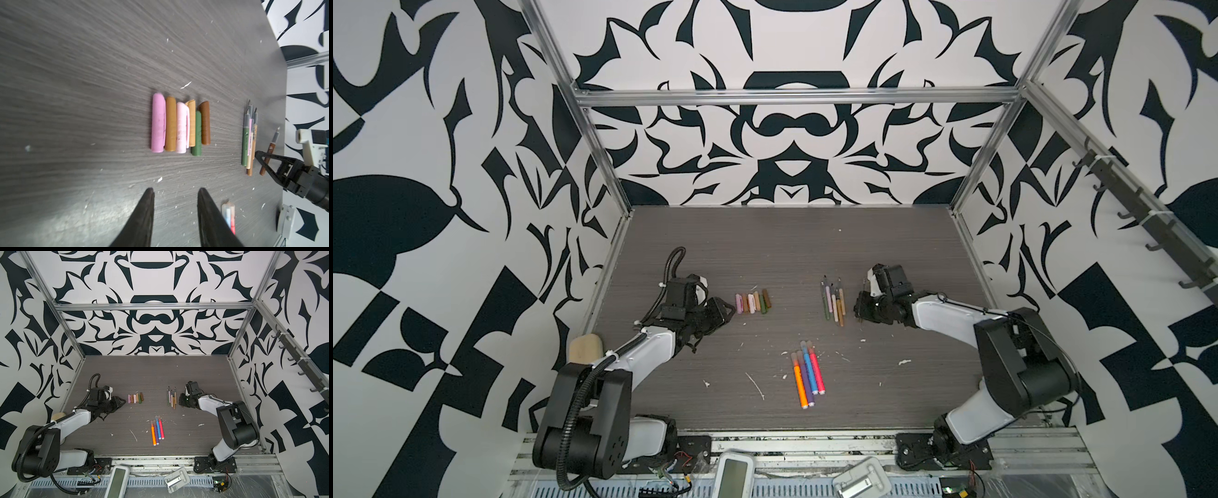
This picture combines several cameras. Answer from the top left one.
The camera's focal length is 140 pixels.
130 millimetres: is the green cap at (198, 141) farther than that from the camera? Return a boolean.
True
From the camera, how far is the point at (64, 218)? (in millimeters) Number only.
112
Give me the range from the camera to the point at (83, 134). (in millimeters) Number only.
117
